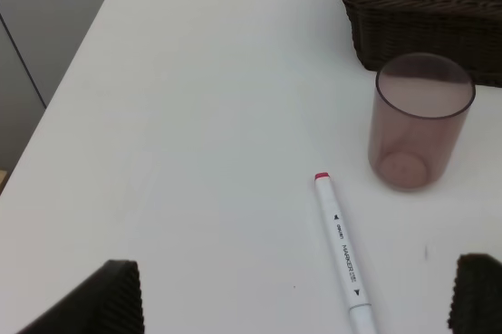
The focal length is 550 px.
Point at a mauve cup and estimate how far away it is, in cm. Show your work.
Pixel: (425, 92)
Opposite edges: (386, 182), (438, 56)
Span in pixels = sqrt((438 - 386)**2 + (182 - 56)**2) = 136 px
Actual span ~ 9.7 cm
Depth = focal length * actual span / span in pixels = 550 * 9.7 / 136 = 39.2 cm
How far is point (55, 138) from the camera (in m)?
0.450
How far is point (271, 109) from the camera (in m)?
0.464
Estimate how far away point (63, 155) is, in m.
0.438
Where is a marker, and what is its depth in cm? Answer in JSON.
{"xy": [359, 304], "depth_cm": 33.8}
